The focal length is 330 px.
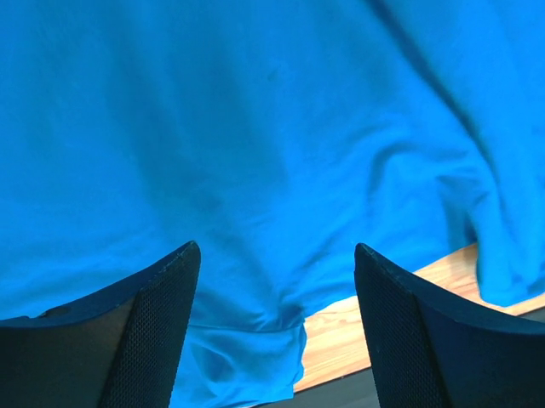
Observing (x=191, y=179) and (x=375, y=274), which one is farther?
(x=191, y=179)

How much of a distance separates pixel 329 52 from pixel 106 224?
14.9 cm

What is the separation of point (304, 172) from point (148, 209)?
91 millimetres

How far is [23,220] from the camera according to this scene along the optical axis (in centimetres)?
16.9

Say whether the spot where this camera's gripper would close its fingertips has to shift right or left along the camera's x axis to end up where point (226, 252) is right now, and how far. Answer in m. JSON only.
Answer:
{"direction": "left", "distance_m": 0.031}

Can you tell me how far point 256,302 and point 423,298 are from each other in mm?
163

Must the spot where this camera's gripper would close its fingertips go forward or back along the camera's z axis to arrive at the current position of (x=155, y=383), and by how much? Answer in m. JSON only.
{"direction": "back", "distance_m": 0.052}

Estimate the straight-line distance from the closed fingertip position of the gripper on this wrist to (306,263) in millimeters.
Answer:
84

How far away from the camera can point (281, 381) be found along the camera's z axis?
272mm

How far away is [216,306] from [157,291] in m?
0.13

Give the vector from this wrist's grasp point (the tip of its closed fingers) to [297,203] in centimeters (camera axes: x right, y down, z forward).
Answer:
(1.3, -2.2, 5.6)

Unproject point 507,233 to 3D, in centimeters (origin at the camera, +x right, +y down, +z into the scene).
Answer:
(17.8, 2.1, 25.5)

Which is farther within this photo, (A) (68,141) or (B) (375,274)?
(A) (68,141)

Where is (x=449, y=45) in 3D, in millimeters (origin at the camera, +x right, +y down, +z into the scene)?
(92, -87, 177)

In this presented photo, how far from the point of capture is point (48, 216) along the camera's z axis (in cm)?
17.1

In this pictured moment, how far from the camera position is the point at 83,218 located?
17.6 centimetres

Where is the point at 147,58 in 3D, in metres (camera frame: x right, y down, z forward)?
(-0.059, -0.067, 0.148)

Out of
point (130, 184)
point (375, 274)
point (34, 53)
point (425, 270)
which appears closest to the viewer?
point (375, 274)

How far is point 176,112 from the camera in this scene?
0.16 meters

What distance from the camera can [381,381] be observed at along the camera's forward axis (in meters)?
0.11

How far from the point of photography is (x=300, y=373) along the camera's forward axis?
0.28 m

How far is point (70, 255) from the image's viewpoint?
0.603 ft

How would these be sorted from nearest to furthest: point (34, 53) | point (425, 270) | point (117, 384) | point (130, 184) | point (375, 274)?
point (117, 384), point (375, 274), point (34, 53), point (130, 184), point (425, 270)

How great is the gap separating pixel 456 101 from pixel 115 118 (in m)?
0.19

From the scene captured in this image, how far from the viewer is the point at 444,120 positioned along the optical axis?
0.652 feet

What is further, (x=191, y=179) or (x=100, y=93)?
(x=191, y=179)

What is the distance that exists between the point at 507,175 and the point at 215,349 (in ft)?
0.79
